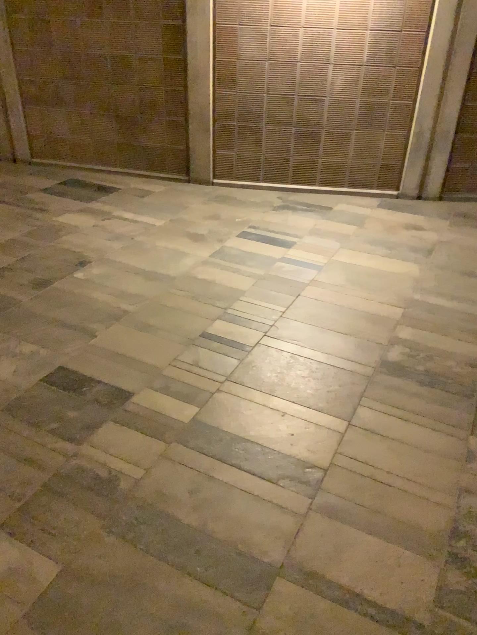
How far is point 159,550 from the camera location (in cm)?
171

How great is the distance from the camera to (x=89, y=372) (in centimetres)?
251

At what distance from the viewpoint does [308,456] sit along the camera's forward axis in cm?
208

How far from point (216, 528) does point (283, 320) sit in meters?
1.39

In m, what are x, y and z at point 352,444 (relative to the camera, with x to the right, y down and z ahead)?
(0.47, 0.54, 2.15)

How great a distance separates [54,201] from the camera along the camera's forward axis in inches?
175

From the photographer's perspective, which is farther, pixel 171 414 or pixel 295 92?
pixel 295 92

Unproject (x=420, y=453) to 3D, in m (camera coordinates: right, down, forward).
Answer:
(0.73, 0.57, 2.11)

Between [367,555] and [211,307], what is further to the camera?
[211,307]

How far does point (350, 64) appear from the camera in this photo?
427 cm

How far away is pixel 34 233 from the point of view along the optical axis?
3.89 metres

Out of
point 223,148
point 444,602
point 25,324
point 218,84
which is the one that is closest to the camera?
point 444,602

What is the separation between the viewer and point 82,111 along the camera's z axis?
16.0ft

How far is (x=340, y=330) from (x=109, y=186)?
9.41 ft

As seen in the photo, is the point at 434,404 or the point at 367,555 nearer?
the point at 367,555

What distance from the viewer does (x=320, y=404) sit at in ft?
7.73

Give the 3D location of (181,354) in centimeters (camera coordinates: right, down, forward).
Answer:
(-28, 22, 265)

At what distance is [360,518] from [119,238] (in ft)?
8.86

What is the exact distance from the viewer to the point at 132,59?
4.56 metres

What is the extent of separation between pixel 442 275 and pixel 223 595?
2565 mm

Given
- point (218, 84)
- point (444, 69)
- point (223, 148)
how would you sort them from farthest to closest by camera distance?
point (223, 148) > point (218, 84) > point (444, 69)

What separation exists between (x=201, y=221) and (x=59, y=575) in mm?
2981

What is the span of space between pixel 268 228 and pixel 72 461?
2556mm
